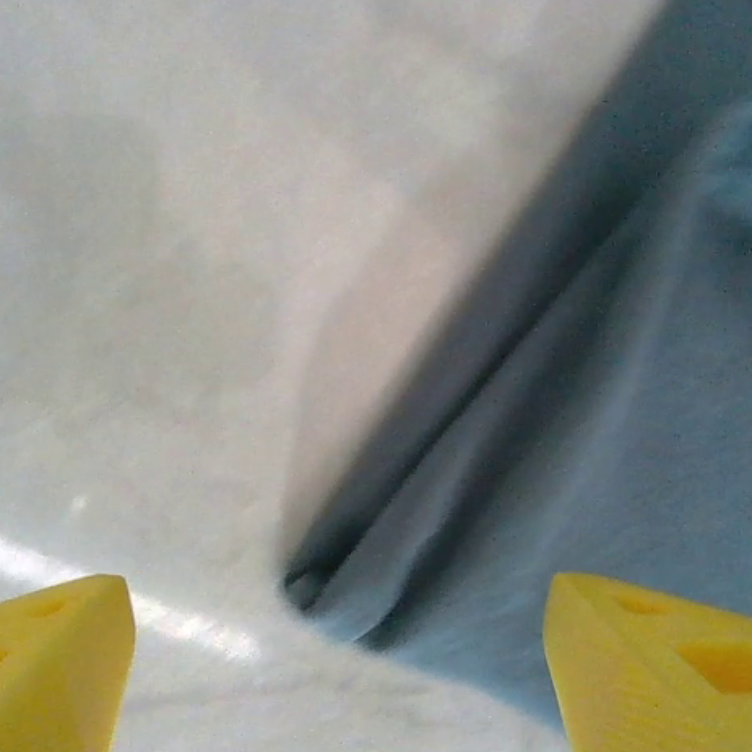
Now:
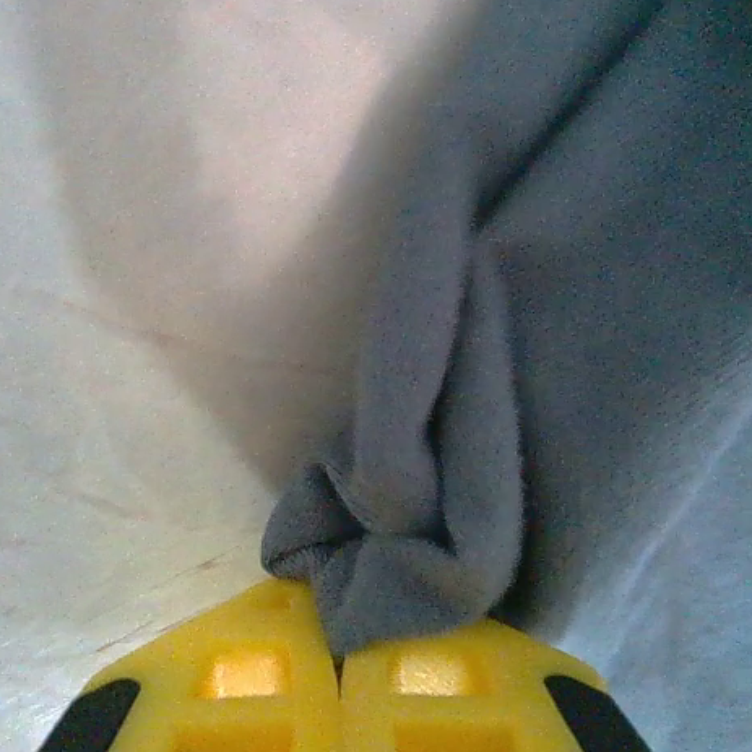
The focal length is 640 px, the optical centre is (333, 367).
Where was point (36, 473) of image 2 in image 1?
[290, 508]
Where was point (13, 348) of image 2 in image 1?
[296, 452]
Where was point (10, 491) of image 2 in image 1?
[278, 515]
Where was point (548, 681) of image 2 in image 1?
on the gripper
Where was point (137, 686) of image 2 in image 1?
on the gripper
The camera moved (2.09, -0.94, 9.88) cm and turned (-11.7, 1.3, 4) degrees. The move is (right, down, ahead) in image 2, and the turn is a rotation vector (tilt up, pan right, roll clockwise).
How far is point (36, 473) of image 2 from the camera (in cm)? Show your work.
Same point in image 1: (290, 508)
Lens distortion: small
With the camera's turn undone = (290, 508) rotated by (11.7, -1.3, -4) degrees = (282, 378)
Disparity in x = 282 - 36 = 246 px
Pixels from centre = 282 - 333 = -51 px
Depth = (focal length * move right - pixels from centre * move ahead) / disparity = (640 * 2.09 - (-51) * 9.88) / 246 = (1337.6 - (-503.88)) / 246 = 1841.48 / 246 = 7.5 cm
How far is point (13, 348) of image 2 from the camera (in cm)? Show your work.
Same point in image 1: (296, 452)
Lens distortion: small
With the camera's turn undone = (296, 452) rotated by (11.7, -1.3, -4) degrees = (283, 324)
Disparity in x = 283 - 13 = 270 px
Pixels from centre = 283 - 333 = -50 px
Depth = (focal length * move right - pixels from centre * move ahead) / disparity = (640 * 2.09 - (-50) * 9.88) / 270 = (1337.6 - (-494)) / 270 = 1831.6 / 270 = 6.8 cm
